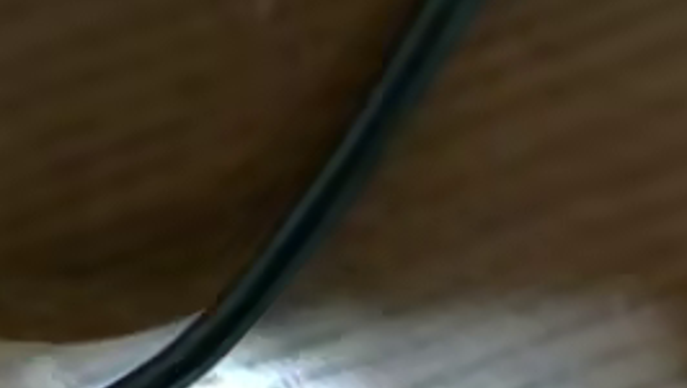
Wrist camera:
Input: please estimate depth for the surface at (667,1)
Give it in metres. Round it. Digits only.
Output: 0.08
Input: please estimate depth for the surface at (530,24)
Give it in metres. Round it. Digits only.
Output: 0.08
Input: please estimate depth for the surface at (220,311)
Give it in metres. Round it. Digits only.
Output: 0.09
